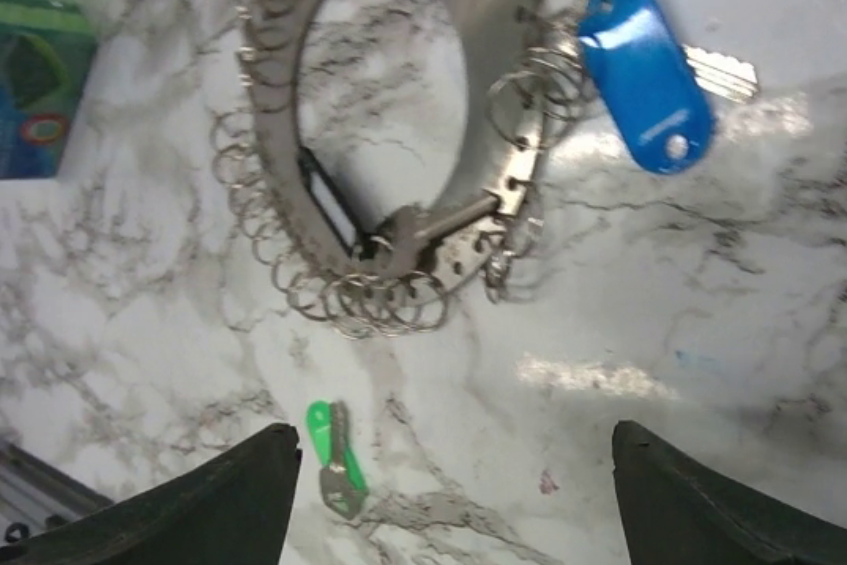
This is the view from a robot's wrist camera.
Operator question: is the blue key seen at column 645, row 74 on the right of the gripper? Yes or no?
Yes

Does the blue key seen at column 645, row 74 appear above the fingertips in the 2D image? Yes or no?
Yes

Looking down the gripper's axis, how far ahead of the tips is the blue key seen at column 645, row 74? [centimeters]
6.8 centimeters

